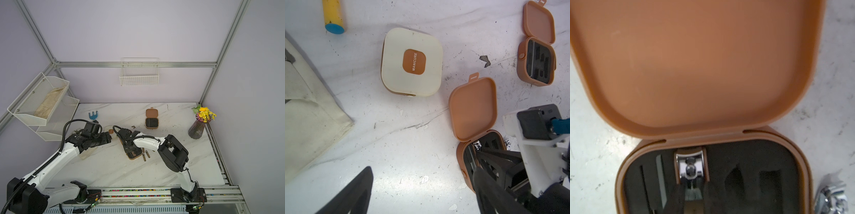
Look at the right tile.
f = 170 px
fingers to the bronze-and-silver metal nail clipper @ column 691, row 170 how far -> roughly 0.7 in
